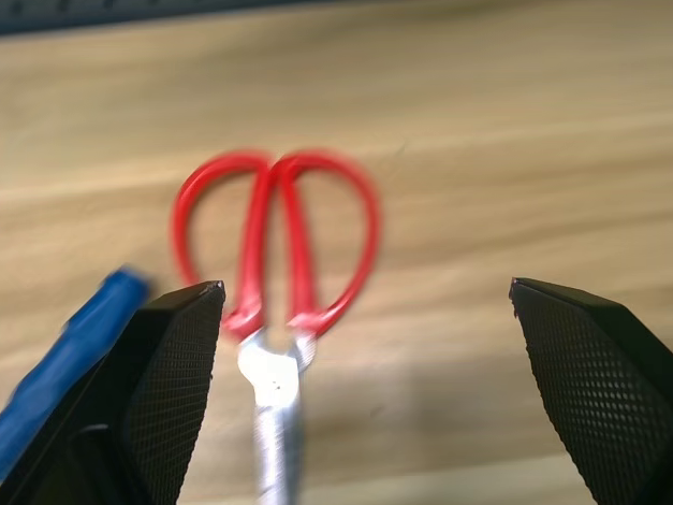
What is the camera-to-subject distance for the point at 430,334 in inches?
6.85

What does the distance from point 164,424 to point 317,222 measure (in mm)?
134

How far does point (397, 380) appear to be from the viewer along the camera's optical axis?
16.8 centimetres

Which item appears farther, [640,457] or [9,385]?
[9,385]

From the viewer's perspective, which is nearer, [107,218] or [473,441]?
[473,441]

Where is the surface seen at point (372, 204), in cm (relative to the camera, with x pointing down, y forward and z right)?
(-2.2, 19.2, 1.6)

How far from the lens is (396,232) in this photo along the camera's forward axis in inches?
7.49

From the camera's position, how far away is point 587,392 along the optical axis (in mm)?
74

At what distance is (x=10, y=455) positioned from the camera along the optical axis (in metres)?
0.153

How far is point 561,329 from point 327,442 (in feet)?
0.358

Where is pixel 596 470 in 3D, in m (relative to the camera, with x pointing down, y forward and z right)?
(0.037, 0.071, 0.045)

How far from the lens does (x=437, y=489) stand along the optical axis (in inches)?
6.19

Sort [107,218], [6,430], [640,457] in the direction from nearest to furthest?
1. [640,457]
2. [6,430]
3. [107,218]

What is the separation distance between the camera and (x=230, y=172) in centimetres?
20.6

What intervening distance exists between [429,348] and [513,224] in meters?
0.069

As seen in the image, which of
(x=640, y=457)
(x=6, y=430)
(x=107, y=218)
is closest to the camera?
(x=640, y=457)

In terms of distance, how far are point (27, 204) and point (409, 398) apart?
19.7 centimetres

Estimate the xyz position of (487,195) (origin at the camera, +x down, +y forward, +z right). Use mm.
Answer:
(-27, 194, 70)

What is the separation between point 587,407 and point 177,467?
0.073m

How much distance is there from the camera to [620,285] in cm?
17.9

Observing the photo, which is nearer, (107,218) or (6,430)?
(6,430)

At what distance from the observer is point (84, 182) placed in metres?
0.202
